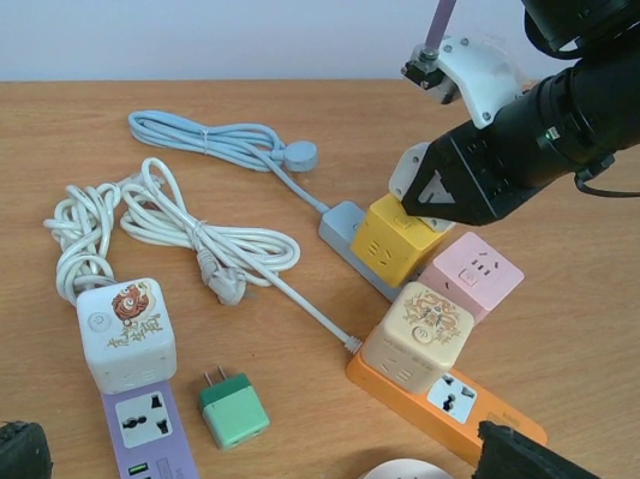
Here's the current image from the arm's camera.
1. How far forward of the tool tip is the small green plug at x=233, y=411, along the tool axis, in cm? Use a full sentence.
In the pointing direction, the distance still to close between the jaws and the small green plug at x=233, y=411 is 20.1 centimeters.
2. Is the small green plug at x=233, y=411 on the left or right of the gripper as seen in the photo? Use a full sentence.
To reach the small green plug at x=233, y=411, the hand has to go left.
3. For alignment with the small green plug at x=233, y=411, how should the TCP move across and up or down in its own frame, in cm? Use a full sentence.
The sideways and vertical offset from the gripper's axis to the small green plug at x=233, y=411 is 2.0 centimeters to the left and 16.4 centimeters down.
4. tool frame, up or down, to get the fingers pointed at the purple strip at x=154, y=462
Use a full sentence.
To aim directly at the purple strip at x=154, y=462, the end effector must shift, in its own frame, down.
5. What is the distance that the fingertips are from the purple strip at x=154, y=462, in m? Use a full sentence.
Right now, the purple strip at x=154, y=462 is 0.247 meters from the gripper tips.
